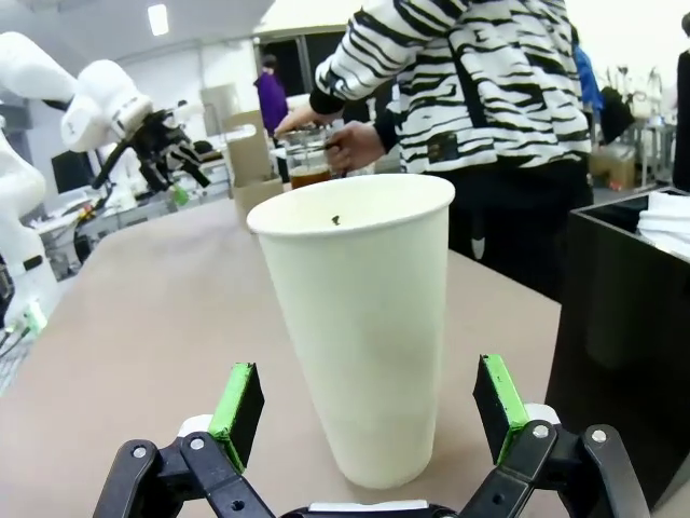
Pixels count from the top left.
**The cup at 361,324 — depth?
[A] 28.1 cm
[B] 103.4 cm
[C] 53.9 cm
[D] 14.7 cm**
D

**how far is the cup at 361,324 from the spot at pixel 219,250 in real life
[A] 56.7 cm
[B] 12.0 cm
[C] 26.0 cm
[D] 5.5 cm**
A

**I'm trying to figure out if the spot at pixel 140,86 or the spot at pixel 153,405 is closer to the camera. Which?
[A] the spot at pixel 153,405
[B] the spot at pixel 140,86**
A

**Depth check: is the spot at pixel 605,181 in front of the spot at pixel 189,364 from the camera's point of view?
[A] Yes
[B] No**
B

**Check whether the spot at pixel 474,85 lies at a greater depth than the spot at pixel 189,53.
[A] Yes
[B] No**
B

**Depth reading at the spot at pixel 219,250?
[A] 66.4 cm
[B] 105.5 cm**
A

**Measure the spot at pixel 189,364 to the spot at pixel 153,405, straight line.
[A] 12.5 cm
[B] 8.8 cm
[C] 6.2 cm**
C

